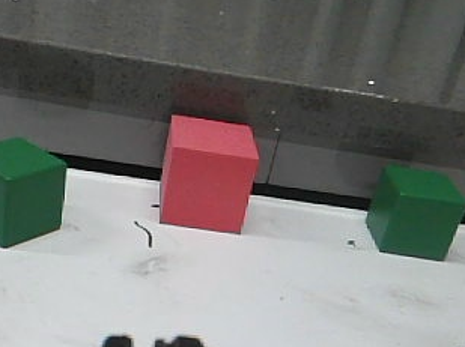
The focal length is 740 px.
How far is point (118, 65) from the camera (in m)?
0.54
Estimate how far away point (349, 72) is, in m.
0.59
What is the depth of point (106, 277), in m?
0.45
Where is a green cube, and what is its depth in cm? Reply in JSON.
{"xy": [11, 181], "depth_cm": 44.1}
